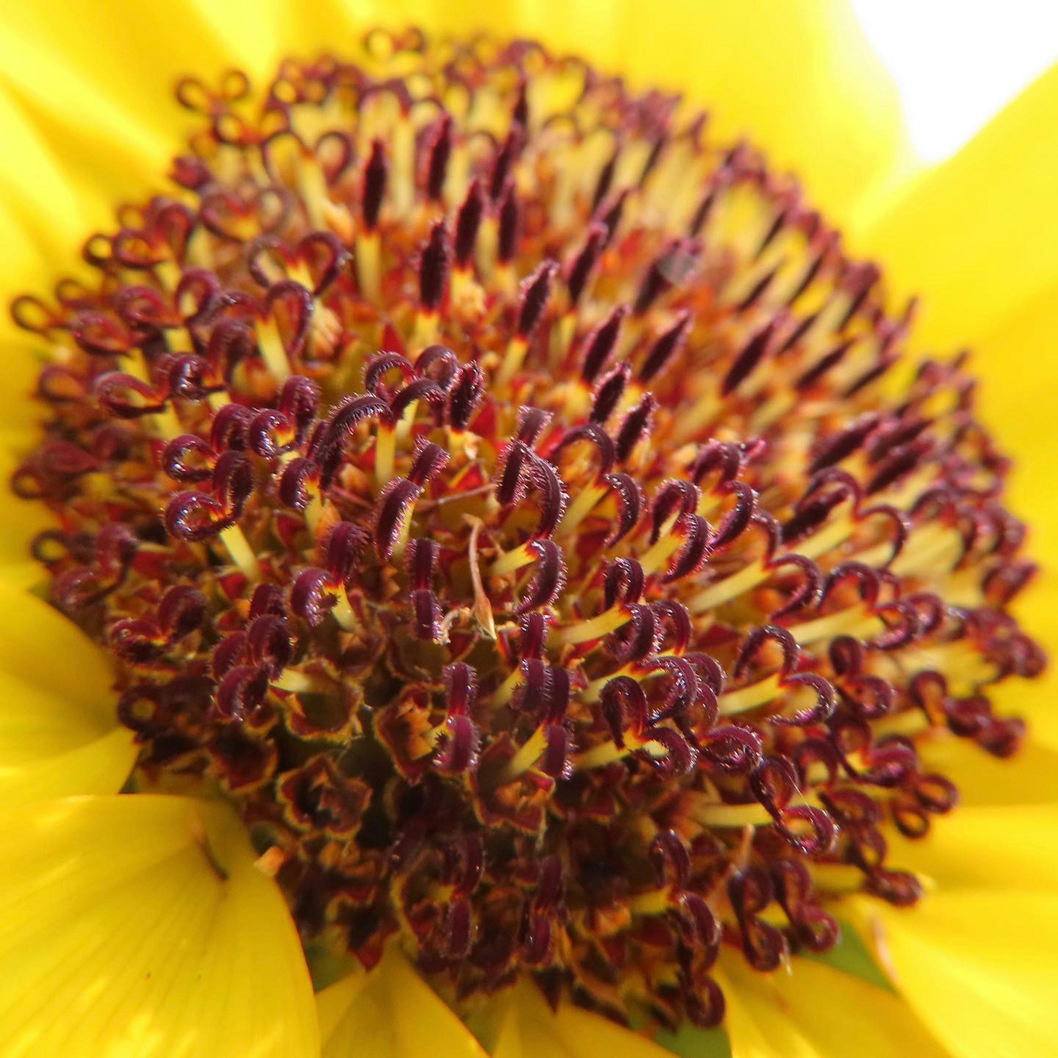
Between the center dome of florets seen at (526, 522) and the spot at (1039, 704), how far is it? (in inches)
Answer: ~1 in
How far is the spot at (760, 357) from where the picture was taken? (in inches)
Answer: ~3 in
From where this photo was taken, how far away is the spot at (91, 154)? (in inches)
Answer: ~3 in
Range to the spot at (1039, 704)? (in inches)
Answer: ~3 in
Depth to the spot at (361, 494), please. (in inches)
Answer: ~2 in
